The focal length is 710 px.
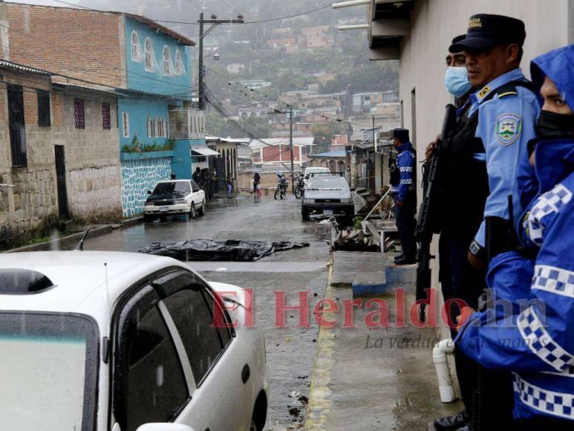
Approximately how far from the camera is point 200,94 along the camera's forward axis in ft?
136

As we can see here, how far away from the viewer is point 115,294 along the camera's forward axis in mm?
2770

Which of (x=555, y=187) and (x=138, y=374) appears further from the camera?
(x=138, y=374)

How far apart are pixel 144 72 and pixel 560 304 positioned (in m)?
36.3

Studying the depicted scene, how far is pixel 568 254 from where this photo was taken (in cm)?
199

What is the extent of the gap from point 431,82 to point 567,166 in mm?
5406

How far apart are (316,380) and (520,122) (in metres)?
3.36

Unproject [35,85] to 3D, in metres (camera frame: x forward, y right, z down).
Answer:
(22.77, -8.12, -4.20)

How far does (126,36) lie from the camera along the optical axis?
34781 millimetres

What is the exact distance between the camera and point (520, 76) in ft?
10.6

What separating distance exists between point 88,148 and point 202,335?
25.8 meters

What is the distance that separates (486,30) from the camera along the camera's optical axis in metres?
3.23

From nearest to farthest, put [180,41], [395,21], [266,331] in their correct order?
[266,331] < [395,21] < [180,41]

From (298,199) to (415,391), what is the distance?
35628 mm

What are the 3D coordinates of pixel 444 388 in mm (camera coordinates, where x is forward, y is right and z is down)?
(4855, 1082, 1187)

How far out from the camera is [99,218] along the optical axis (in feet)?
93.2

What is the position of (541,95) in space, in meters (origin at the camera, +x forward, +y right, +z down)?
(2.34, 0.84, -0.40)

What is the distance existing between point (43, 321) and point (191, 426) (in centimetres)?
75

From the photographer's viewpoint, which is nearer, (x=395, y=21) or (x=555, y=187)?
(x=555, y=187)

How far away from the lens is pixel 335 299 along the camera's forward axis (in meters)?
9.23

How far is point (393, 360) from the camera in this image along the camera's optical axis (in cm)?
623

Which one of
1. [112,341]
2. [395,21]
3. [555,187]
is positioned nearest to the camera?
[555,187]

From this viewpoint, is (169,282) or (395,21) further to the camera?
(395,21)
